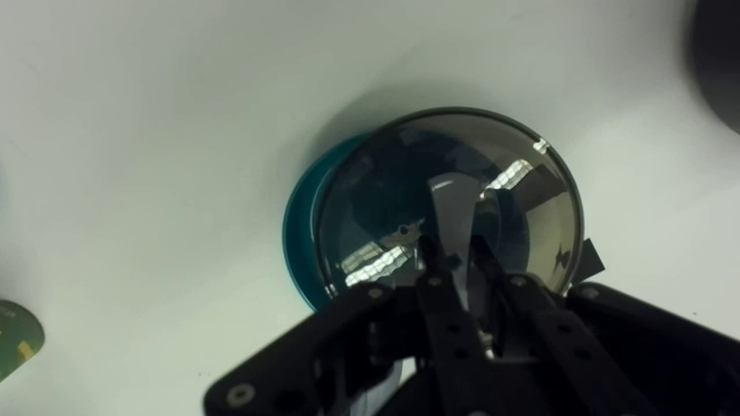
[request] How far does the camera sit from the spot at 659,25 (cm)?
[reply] The estimated depth of the spot at 659,25 from the camera is 17.6 centimetres.
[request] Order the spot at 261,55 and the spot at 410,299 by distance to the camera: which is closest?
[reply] When the spot at 261,55 and the spot at 410,299 are compared by distance to the camera, the closer is the spot at 410,299.
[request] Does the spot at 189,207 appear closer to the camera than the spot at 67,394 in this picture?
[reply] Yes
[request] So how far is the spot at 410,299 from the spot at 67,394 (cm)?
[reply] The spot at 67,394 lies at a distance from the spot at 410,299 of about 29.7 centimetres.
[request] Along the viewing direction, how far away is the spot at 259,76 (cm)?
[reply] The estimated depth of the spot at 259,76 from the camera is 20.1 centimetres.
